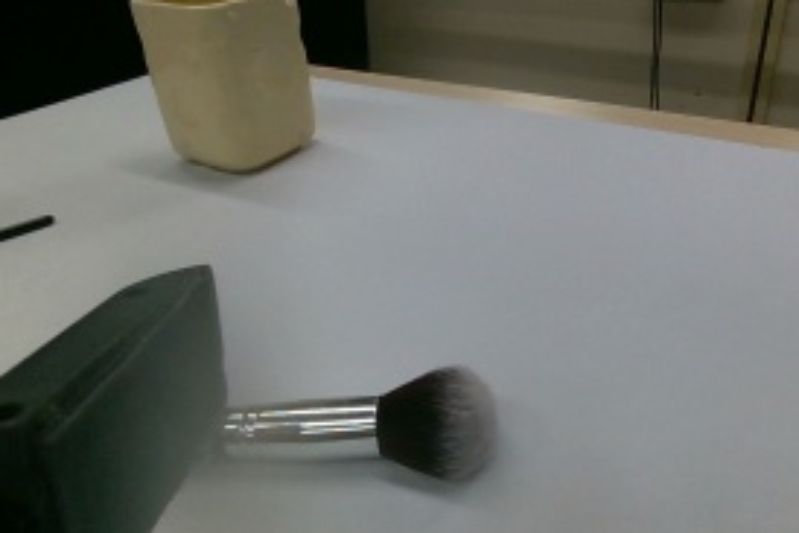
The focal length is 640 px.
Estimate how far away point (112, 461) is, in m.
0.064
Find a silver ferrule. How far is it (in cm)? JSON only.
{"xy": [310, 420], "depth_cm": 20.8}
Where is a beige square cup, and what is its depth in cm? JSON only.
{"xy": [217, 27], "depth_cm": 37.1}
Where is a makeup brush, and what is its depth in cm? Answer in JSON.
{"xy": [433, 423], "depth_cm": 19.6}
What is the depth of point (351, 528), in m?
0.190
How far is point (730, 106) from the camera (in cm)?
145.4
